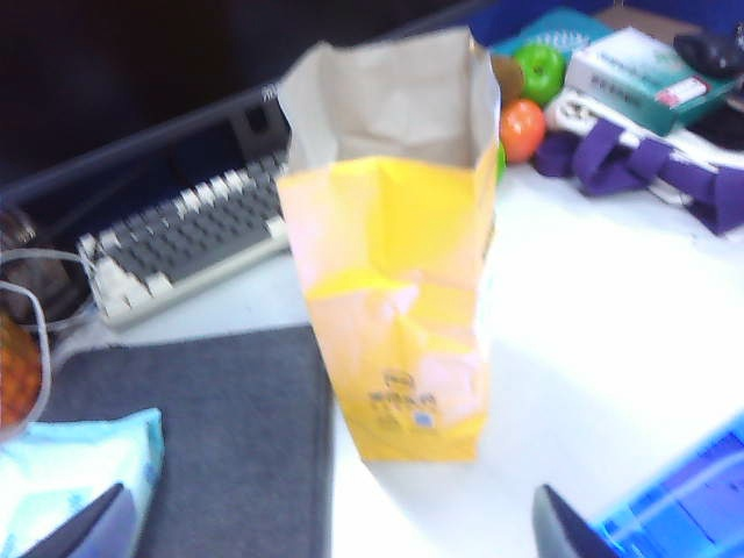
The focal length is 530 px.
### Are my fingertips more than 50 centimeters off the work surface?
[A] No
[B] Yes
[A]

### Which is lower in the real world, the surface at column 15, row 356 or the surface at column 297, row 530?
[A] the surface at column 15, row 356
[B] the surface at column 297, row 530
[B]

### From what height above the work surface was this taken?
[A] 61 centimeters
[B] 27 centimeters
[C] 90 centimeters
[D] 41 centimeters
[D]

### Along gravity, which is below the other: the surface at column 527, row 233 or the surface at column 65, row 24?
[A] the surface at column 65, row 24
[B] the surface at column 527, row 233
[B]

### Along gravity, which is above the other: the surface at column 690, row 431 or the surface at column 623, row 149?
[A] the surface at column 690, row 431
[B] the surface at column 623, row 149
[B]

